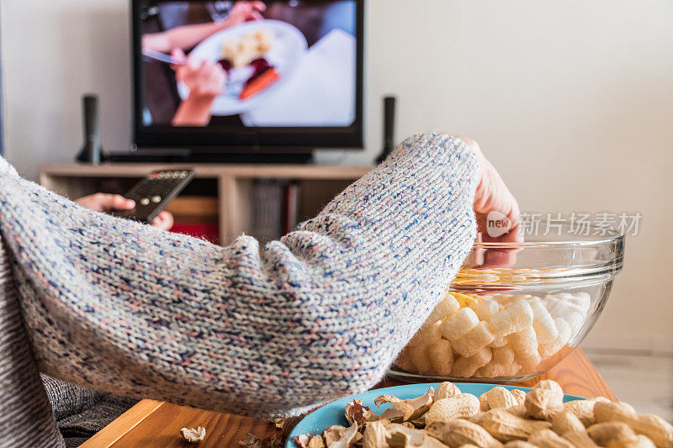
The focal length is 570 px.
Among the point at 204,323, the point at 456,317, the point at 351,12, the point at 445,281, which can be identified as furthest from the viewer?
the point at 351,12

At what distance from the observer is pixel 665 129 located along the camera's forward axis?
206 cm

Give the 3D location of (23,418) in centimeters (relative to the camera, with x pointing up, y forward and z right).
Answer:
(-12, 36, -20)

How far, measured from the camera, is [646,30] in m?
2.05

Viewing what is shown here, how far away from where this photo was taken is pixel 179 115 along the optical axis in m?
2.21

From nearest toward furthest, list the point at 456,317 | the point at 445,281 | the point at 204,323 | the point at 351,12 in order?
the point at 204,323
the point at 445,281
the point at 456,317
the point at 351,12

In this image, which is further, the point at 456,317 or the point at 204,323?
the point at 456,317

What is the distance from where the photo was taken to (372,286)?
1.16 ft

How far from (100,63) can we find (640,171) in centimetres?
219

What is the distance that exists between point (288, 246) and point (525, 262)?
0.22m

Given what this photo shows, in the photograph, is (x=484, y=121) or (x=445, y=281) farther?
(x=484, y=121)

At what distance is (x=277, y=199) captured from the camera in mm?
2148

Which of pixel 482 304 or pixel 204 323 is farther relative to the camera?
pixel 482 304

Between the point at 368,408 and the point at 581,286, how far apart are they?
0.82ft

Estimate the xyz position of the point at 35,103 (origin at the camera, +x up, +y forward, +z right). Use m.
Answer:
(0.52, 2.48, -1.31)

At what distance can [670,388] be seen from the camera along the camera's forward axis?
68.4 inches

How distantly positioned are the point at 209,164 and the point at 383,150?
2.12 ft

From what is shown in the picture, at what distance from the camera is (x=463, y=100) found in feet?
7.18

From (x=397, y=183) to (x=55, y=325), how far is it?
24cm

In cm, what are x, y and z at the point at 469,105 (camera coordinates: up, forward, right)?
(45, 219, 51)

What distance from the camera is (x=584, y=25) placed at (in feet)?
6.84

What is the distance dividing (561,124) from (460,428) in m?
2.02

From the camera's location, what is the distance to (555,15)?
6.88ft
